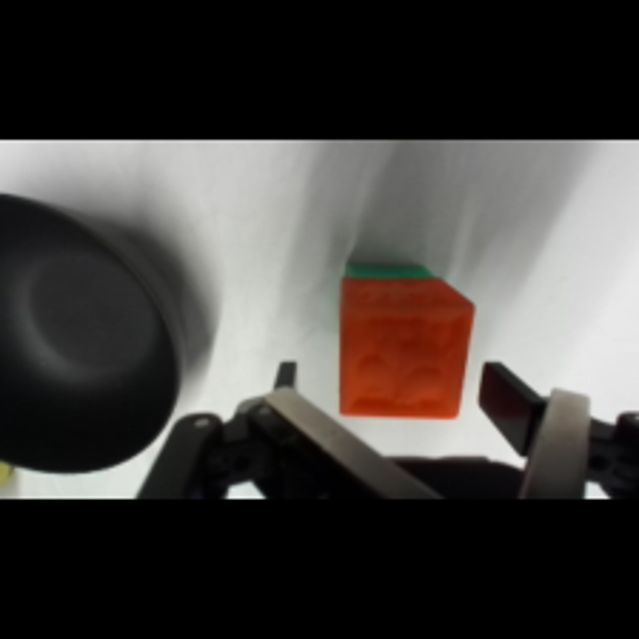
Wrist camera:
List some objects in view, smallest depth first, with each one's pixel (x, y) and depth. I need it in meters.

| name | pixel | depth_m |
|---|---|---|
| orange block | [403, 346] | 0.152 |
| green block | [375, 272] | 0.225 |
| black bowl | [89, 360] | 0.268 |

